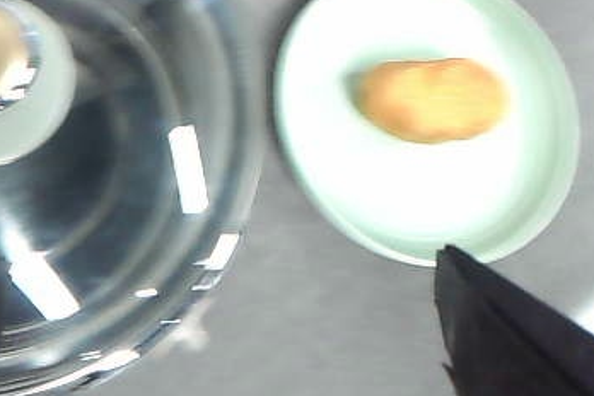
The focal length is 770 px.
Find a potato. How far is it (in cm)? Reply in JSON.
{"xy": [432, 101], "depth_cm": 46.9}
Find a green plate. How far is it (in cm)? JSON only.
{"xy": [480, 195], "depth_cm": 51.3}
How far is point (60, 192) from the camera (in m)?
0.436
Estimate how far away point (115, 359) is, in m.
0.321
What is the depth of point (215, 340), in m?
0.456
